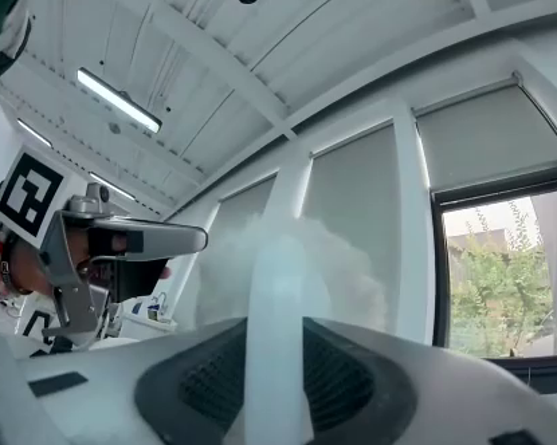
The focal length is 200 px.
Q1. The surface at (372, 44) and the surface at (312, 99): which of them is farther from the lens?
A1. Out of the surface at (372, 44) and the surface at (312, 99), the one further from the camera is the surface at (312, 99).

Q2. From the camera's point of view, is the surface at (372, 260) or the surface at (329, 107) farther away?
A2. Between the surface at (329, 107) and the surface at (372, 260), the one lying at greater depth is the surface at (329, 107).

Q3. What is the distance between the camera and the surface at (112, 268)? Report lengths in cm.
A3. The surface at (112, 268) is at a depth of 16 centimetres.

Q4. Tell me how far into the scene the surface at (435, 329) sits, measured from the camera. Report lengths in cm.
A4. The camera sees the surface at (435, 329) at a depth of 62 centimetres.

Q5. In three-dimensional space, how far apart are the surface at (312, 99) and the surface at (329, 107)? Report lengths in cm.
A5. The direct distance between the surface at (312, 99) and the surface at (329, 107) works out to 17 centimetres.

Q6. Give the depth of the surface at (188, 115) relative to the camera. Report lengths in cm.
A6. The z-distance from the camera to the surface at (188, 115) is 198 centimetres.

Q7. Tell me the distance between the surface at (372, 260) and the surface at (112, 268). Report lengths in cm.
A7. Measured in 3D, the distance from the surface at (372, 260) to the surface at (112, 268) is 95 centimetres.

